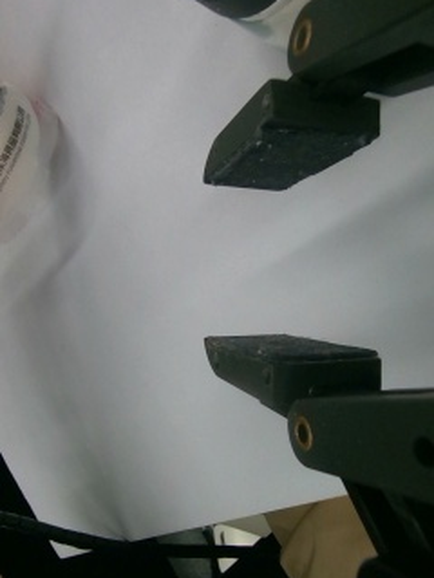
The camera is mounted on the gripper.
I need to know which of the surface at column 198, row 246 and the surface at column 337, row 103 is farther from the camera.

The surface at column 198, row 246.

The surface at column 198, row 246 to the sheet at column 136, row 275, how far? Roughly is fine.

About 0.05 m.

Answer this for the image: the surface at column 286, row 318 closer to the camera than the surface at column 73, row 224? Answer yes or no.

Yes.

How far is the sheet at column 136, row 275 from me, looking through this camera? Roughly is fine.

About 0.24 m.

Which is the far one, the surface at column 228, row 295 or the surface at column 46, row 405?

The surface at column 46, row 405.

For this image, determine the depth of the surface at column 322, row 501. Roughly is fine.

About 0.23 m.

